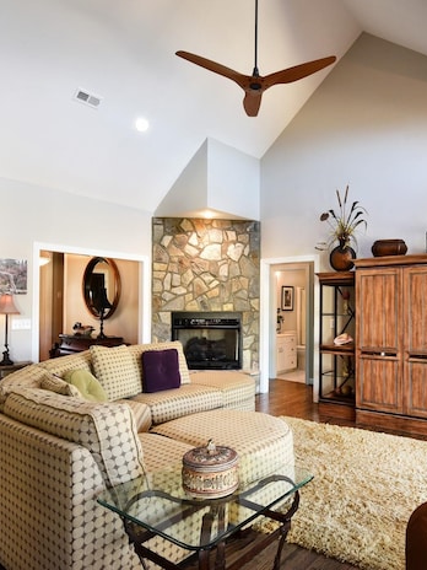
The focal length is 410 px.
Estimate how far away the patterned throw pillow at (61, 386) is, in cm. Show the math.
Endpoints: (39, 381), (82, 395)
Physical size: about 28.4 cm
Size in the image = sqrt((82 - 39)^2 + (395 - 381)^2) = 45 px
Distance from the camera = focal length * physical size / size in the image = 410 * 28.4 / 45 = 258.8 cm
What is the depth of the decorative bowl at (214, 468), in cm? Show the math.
Endpoints: (210, 438), (210, 498)
Physical size: about 26.8 cm
Size in the image = 498 - 438 = 60 px
Distance from the camera = focal length * physical size / size in the image = 410 * 26.8 / 60 = 183.1 cm
